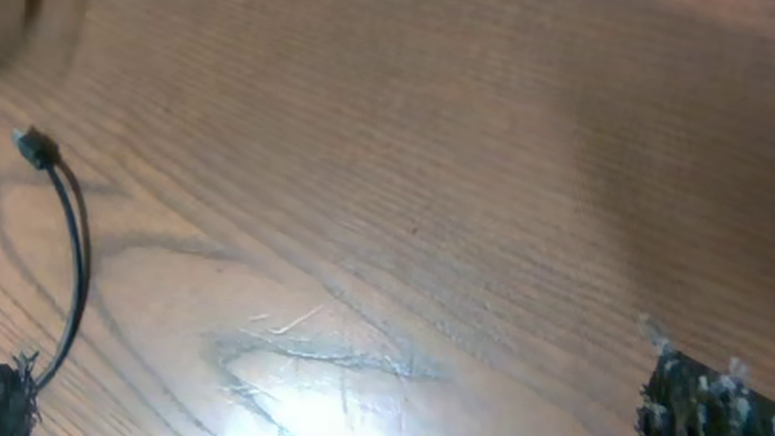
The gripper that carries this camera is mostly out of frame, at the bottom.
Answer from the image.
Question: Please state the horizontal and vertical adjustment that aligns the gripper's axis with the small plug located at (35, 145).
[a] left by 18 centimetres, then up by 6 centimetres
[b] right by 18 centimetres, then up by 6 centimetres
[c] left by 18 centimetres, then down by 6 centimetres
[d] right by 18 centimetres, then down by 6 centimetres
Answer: [c]

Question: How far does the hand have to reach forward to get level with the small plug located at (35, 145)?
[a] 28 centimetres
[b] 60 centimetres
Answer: [a]

